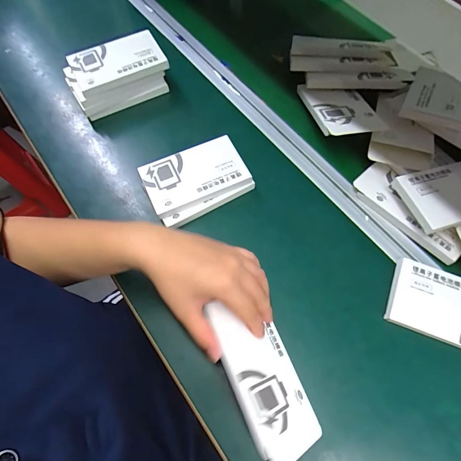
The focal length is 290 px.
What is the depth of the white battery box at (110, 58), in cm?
45.1
